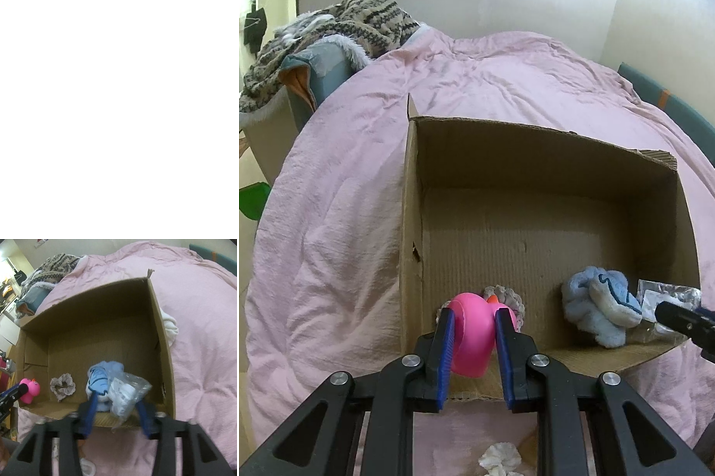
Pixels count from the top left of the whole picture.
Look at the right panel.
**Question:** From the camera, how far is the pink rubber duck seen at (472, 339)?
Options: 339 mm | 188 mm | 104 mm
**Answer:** 104 mm

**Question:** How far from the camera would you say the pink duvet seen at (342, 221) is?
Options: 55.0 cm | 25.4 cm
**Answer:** 25.4 cm

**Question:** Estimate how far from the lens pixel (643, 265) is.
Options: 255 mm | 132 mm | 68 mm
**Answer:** 255 mm

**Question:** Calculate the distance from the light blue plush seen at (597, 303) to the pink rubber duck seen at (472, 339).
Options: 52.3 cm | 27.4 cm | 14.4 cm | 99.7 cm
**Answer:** 14.4 cm

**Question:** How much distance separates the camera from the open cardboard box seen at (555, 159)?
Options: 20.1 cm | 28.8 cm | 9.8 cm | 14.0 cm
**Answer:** 20.1 cm

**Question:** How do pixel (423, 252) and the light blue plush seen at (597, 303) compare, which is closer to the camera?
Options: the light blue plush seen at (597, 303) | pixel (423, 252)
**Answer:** the light blue plush seen at (597, 303)

